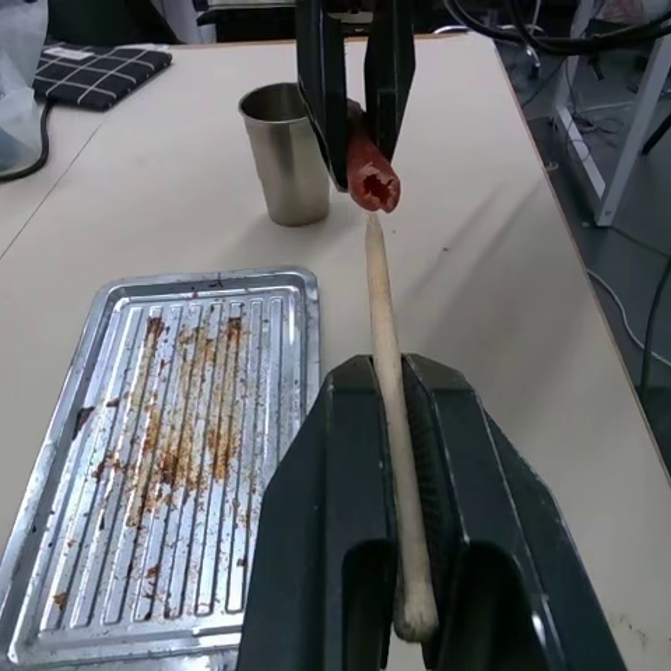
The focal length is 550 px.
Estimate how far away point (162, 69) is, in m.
0.65
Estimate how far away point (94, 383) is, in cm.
30.1
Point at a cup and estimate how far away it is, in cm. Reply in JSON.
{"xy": [285, 150], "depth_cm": 36.2}
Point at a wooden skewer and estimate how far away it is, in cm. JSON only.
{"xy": [386, 368], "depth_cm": 9.0}
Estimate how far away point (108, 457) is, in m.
0.27
